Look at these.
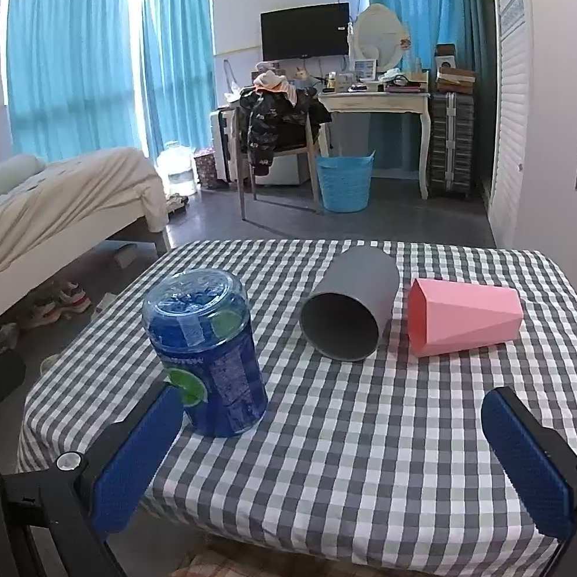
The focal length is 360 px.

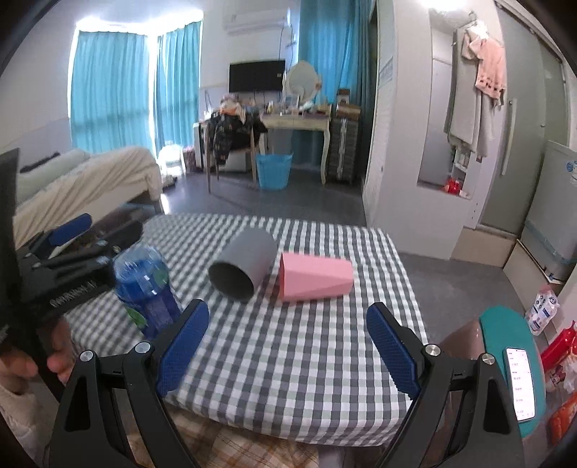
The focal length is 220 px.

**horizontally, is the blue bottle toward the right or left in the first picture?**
Left

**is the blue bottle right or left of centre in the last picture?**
Left

